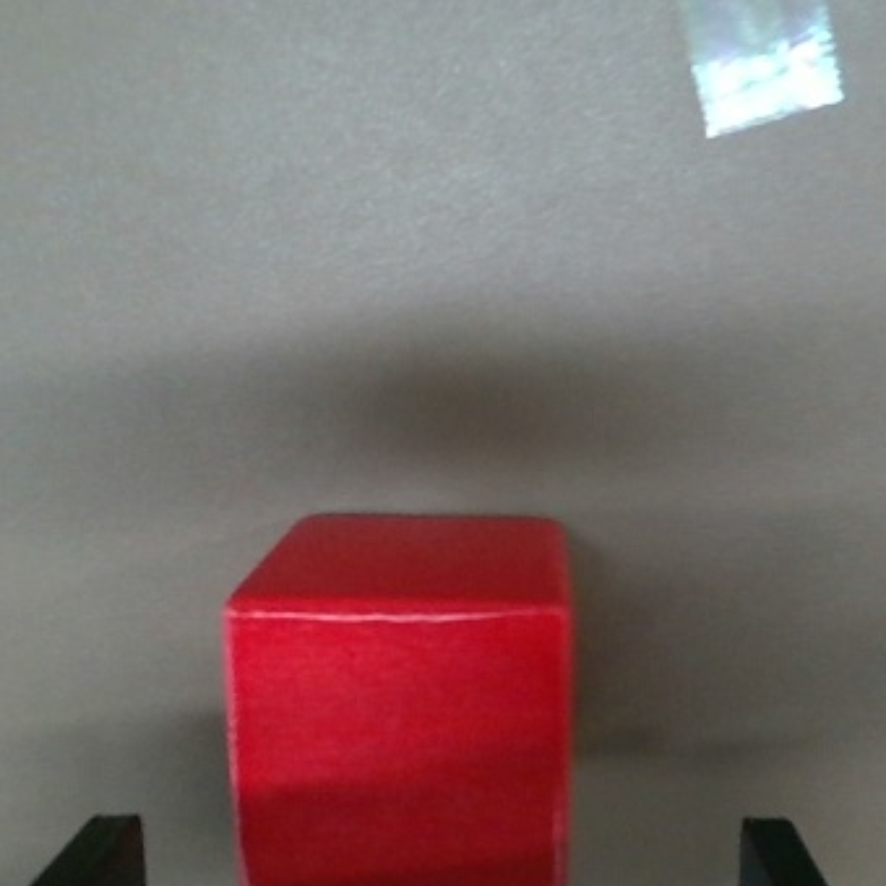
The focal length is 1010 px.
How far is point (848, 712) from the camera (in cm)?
18.3
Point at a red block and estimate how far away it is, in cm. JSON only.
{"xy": [400, 644], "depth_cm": 13.2}
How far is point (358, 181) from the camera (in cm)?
16.5
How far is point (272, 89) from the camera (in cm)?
16.3
